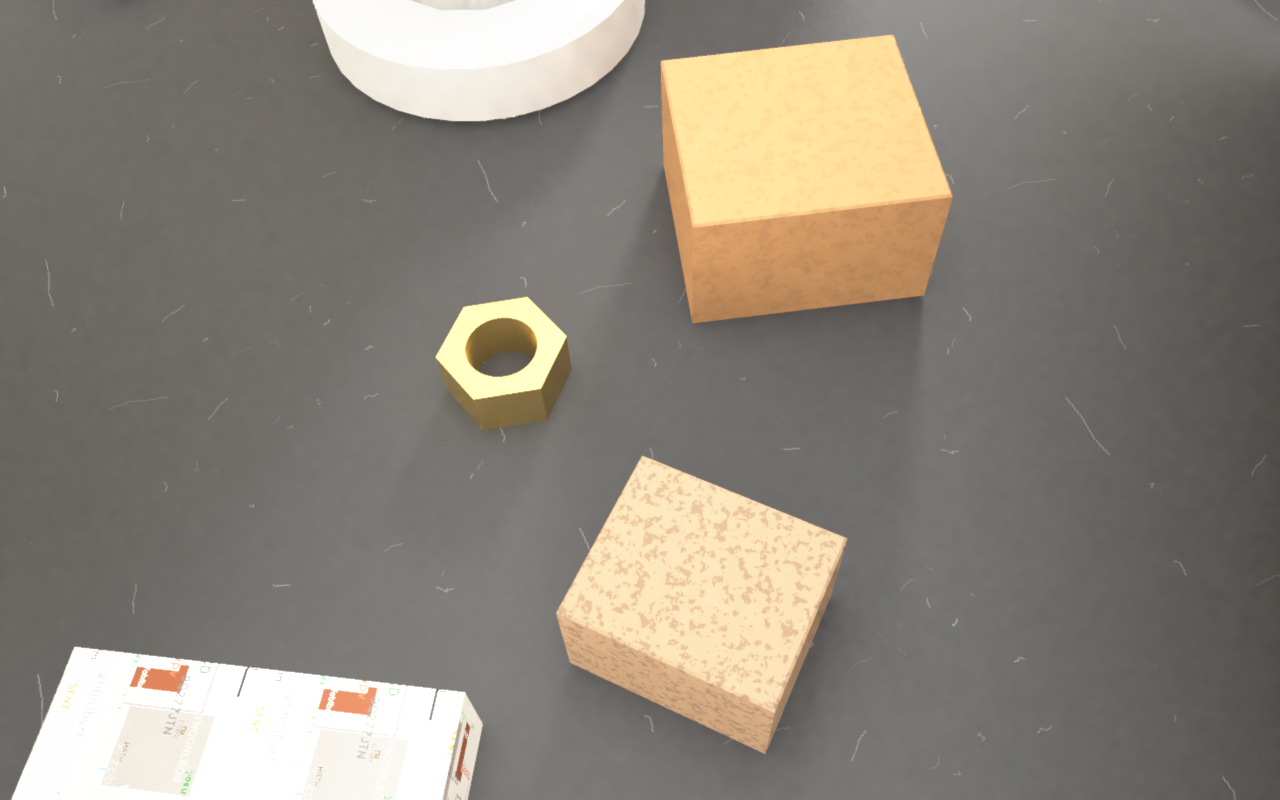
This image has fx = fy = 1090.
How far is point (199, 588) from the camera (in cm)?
34.8
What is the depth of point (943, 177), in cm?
35.7
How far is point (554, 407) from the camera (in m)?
0.379
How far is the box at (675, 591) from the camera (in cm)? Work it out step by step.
Physical size ≈ 6.4 cm
Edge pixels: (588, 556), (809, 647)
Size in pixels = √((809 − 588)² + (647 − 556)²) = 239 px
Distance from the camera = focal length × physical size ÷ size in pixels = 1090 × 6.4 ÷ 239 = 29.2 cm
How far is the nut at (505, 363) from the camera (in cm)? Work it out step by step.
Physical size ≈ 4.3 cm
Edge pixels: (442, 374), (568, 353)
Size in pixels = √((568 − 442)² + (374 − 353)²) = 128 px
Distance from the camera = focal length × physical size ÷ size in pixels = 1090 × 4.3 ÷ 128 = 36.6 cm
